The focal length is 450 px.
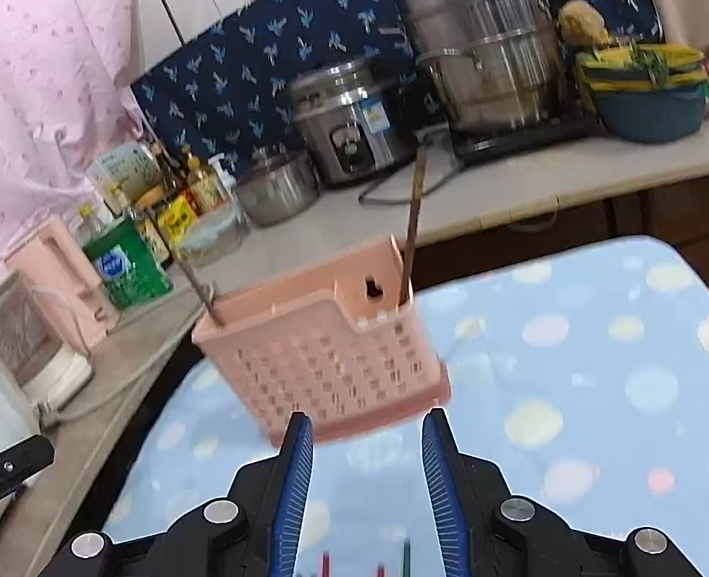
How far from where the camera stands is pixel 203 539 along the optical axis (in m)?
0.066

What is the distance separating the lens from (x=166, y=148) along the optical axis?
4.151ft

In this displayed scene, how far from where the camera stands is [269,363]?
1.210ft

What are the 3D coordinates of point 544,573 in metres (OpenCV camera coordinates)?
(0.030, 0.045, 0.056)

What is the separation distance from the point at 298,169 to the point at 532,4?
577 mm

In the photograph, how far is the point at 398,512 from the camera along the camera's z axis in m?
0.309

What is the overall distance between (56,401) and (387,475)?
0.532 m

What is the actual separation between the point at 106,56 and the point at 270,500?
136.1 centimetres

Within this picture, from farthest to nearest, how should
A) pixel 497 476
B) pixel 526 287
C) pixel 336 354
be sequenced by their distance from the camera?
pixel 526 287 > pixel 336 354 > pixel 497 476

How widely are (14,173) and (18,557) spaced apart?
2.590ft

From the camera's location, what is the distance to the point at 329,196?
0.979m

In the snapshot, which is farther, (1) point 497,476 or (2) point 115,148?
(2) point 115,148

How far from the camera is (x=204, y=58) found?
3.590 ft

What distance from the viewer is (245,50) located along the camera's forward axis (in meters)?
1.071

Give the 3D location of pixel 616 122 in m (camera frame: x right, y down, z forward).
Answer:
(0.445, -0.291, 0.638)

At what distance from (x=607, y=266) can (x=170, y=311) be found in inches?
25.65

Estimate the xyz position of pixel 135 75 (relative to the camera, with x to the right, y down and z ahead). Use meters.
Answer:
(-0.691, -0.680, 1.180)

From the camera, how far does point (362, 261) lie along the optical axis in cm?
38.7

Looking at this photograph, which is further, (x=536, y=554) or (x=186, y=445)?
(x=186, y=445)

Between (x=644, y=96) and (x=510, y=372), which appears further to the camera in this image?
(x=644, y=96)

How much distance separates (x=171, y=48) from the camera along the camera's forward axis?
3.857 ft

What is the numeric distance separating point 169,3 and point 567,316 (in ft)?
4.540

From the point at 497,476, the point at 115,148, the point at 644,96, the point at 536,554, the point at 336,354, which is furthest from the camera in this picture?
the point at 115,148
